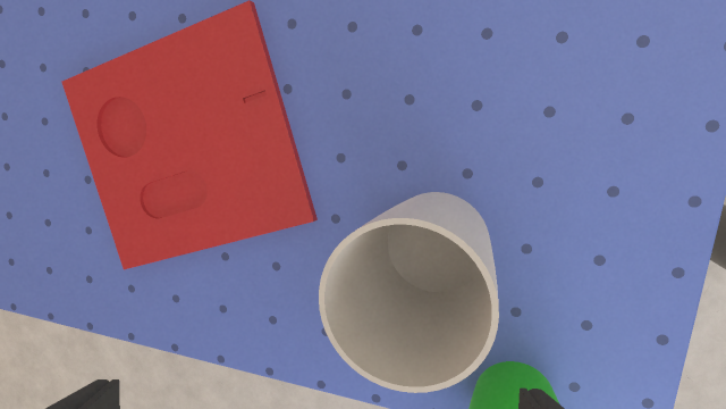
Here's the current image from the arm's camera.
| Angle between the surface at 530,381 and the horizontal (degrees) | 84 |
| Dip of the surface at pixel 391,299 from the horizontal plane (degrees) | 87 |
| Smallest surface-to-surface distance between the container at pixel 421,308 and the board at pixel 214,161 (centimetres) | 5.8 |
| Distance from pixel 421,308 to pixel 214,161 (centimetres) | 20.9 |
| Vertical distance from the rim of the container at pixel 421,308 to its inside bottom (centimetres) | 13.1 |
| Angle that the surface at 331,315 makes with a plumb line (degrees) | 2 |
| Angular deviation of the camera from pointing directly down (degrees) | 18 |
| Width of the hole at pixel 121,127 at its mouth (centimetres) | 5.3 |
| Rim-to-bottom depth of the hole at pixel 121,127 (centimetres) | 0.5 |
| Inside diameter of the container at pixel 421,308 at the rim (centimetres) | 8.5 |
